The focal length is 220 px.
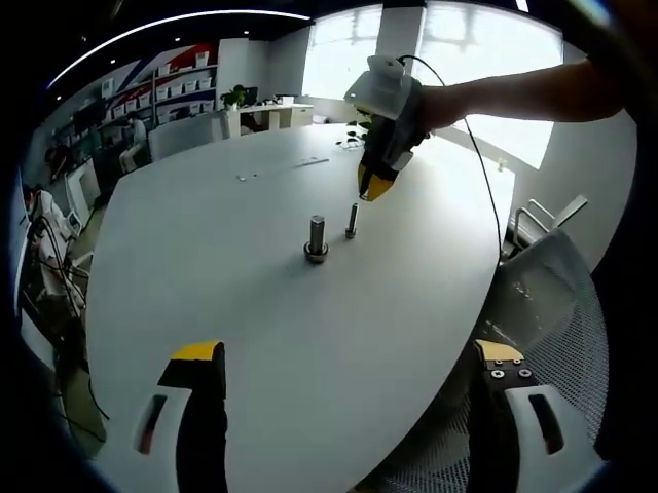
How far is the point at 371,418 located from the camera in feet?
0.518

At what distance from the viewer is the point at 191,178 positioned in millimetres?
503

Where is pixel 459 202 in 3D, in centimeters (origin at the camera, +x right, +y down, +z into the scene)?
(34.6, -14.2, 55.4)

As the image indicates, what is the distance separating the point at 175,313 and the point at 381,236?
340 mm

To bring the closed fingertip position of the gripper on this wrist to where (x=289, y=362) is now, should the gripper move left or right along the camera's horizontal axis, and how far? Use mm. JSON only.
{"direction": "left", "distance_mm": 54}

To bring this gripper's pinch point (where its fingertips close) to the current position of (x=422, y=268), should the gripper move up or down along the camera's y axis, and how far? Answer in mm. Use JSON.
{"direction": "up", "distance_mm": 32}

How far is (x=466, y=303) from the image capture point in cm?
27.6

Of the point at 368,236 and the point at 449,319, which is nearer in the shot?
the point at 449,319

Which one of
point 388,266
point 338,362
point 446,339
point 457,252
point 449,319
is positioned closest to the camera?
point 338,362

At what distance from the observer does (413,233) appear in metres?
0.394

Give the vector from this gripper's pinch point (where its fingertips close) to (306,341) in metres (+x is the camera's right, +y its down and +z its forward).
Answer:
(-0.038, 0.037, 0.100)

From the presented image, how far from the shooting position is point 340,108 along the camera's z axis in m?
2.850

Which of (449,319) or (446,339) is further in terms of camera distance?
(449,319)

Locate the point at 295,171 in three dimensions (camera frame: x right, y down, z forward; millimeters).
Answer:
(-122, -223, 564)

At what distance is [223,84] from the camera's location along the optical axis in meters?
2.814

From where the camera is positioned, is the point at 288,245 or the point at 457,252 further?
the point at 457,252

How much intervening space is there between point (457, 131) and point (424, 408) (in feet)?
8.623

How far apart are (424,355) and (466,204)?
50.7 cm

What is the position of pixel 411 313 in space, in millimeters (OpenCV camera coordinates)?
(91, 78, 257)

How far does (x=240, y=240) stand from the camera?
32.3 cm

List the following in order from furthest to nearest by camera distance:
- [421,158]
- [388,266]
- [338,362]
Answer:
1. [421,158]
2. [388,266]
3. [338,362]

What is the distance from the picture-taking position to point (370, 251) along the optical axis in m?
0.339

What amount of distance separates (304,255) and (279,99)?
390.9cm

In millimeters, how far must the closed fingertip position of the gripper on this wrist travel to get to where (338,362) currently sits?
102

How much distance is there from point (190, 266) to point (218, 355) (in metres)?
0.247

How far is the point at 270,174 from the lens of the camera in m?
0.539

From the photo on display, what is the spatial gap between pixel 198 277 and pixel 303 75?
412.3 cm
